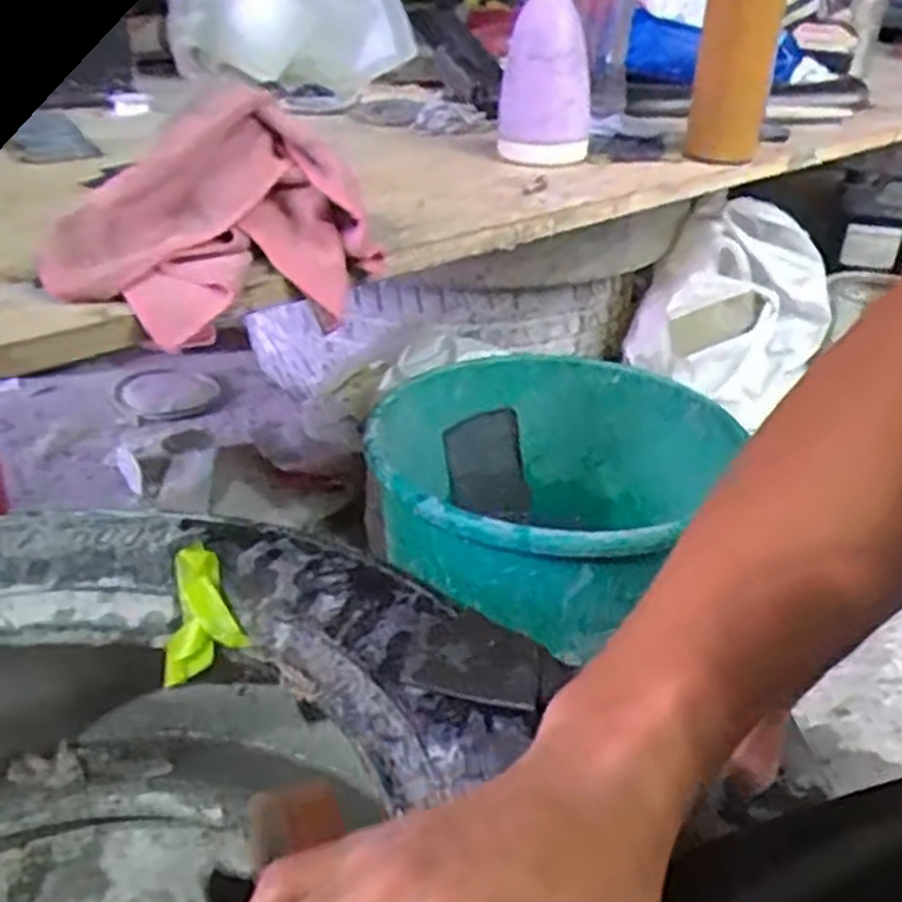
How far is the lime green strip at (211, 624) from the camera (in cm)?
52.2
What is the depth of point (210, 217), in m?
0.460
